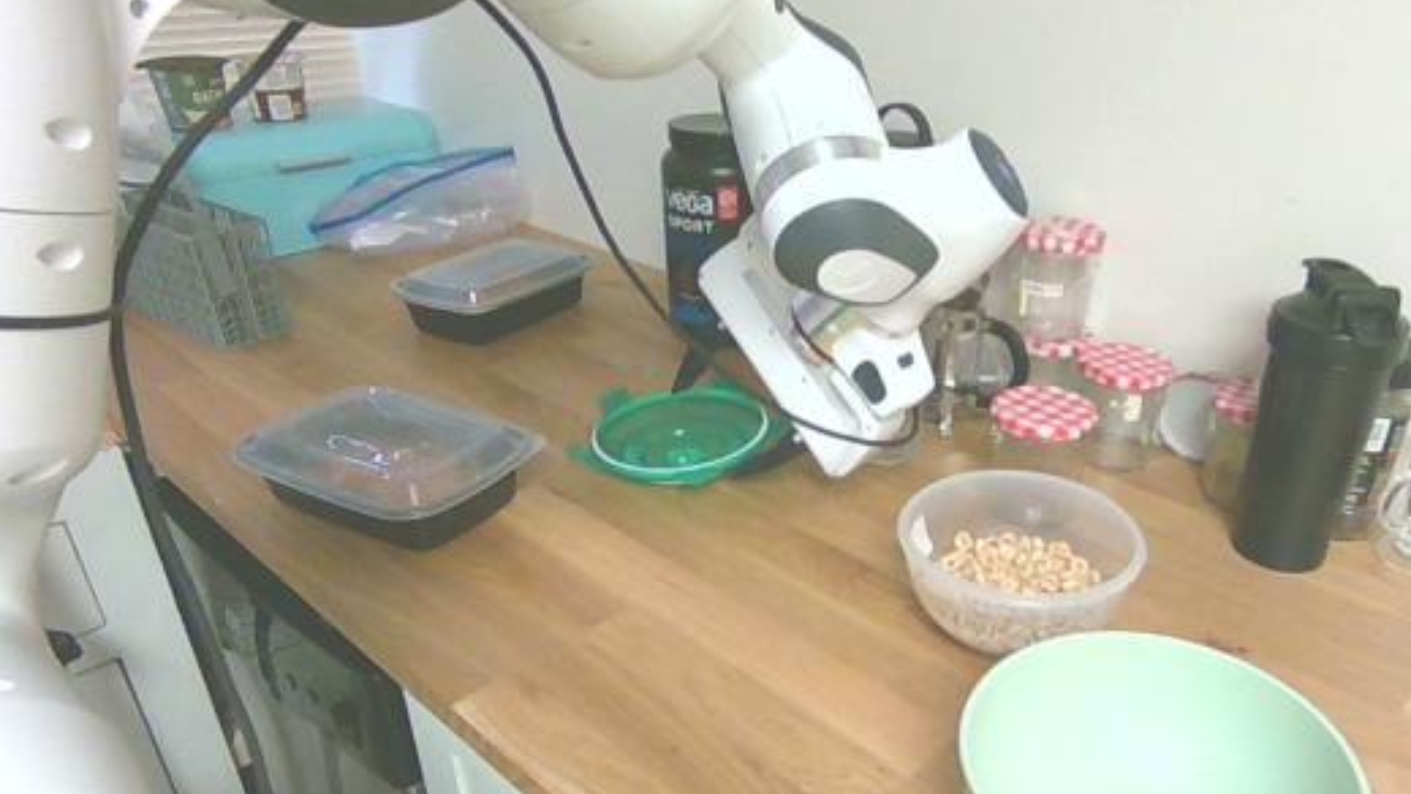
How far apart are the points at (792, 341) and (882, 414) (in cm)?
9.9
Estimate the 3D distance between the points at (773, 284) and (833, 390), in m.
0.091
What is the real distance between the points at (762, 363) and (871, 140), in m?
0.223
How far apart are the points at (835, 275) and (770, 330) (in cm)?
16.4
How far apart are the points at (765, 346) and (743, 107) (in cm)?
19.7
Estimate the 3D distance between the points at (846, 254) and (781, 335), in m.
0.176
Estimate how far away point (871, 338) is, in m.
0.752
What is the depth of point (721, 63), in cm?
64.8
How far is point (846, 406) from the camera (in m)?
0.798
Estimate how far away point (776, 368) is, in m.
0.821
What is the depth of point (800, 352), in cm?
80.7
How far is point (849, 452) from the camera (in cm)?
80.3
